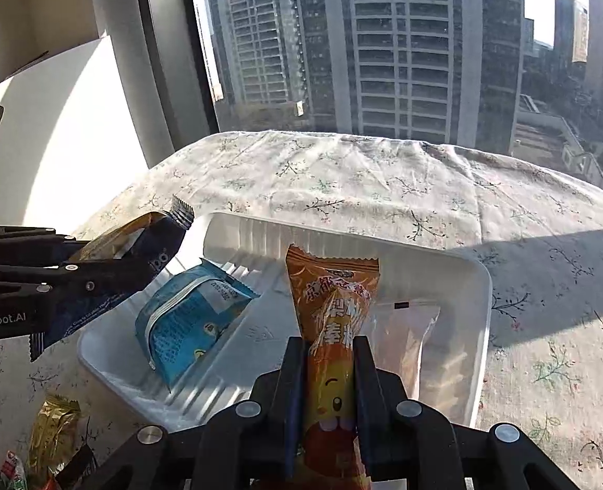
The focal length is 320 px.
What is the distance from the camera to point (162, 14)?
48.0cm

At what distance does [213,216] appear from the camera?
12.61 inches

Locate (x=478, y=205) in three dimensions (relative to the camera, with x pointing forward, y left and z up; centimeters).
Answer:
(32.0, -19.6, 4.6)

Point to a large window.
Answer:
[387, 35]

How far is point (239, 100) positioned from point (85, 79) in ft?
1.104

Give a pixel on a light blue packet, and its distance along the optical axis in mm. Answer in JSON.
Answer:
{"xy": [190, 317], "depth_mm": 211}

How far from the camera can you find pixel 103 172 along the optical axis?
54.6cm

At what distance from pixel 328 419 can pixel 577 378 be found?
0.658ft

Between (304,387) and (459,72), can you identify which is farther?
(459,72)

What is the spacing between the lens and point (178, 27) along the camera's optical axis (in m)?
0.527

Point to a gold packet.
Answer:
(51, 426)

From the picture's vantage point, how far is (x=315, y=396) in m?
0.091

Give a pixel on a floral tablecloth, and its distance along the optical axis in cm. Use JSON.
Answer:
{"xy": [569, 296], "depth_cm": 20.4}

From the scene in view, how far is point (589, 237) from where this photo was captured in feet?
0.836

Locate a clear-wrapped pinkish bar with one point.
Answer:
[408,342]

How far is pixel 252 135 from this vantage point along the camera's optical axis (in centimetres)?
58.0

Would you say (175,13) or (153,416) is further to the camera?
(175,13)

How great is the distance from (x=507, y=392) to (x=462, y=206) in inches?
8.62

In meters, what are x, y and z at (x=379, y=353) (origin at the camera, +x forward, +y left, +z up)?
(0.187, -0.048, -0.066)

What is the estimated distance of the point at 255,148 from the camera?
52.4cm

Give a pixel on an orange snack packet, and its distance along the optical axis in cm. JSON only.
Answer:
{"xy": [332, 348], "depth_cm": 10.2}

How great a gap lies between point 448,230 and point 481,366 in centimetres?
17.1

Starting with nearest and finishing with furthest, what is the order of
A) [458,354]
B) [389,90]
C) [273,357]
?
[458,354] → [273,357] → [389,90]
